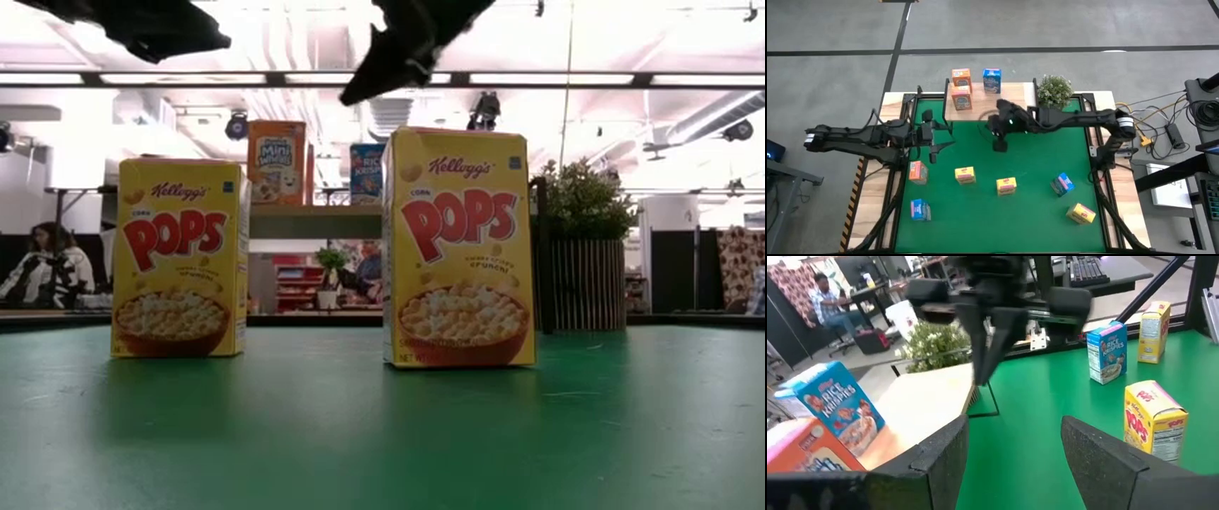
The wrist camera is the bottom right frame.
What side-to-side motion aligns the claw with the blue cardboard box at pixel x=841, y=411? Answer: left by 8.6 inches
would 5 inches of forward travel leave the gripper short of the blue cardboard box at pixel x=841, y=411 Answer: yes
